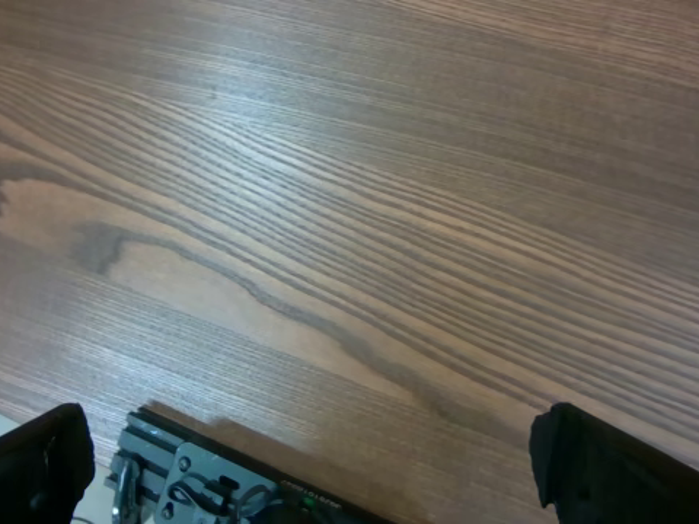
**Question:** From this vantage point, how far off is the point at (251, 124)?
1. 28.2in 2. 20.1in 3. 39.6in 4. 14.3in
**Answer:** 4

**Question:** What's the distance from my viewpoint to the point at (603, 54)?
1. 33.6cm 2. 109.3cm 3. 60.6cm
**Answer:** 1

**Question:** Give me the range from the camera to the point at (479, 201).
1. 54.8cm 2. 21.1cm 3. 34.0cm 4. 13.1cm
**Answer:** 3

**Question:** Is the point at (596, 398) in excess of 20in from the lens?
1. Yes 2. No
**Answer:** 2

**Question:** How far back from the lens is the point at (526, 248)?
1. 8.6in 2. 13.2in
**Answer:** 2

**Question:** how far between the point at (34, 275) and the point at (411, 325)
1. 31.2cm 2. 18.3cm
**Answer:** 1

